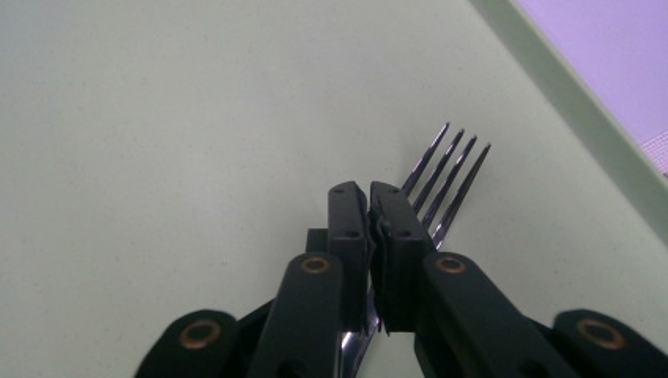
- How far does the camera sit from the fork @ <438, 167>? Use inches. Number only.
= 5.8
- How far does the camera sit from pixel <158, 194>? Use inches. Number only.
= 5.7
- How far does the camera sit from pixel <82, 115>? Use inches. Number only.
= 6.1
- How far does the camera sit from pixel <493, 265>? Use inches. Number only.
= 5.3
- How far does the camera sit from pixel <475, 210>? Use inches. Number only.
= 5.5
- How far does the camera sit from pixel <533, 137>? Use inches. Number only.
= 5.8
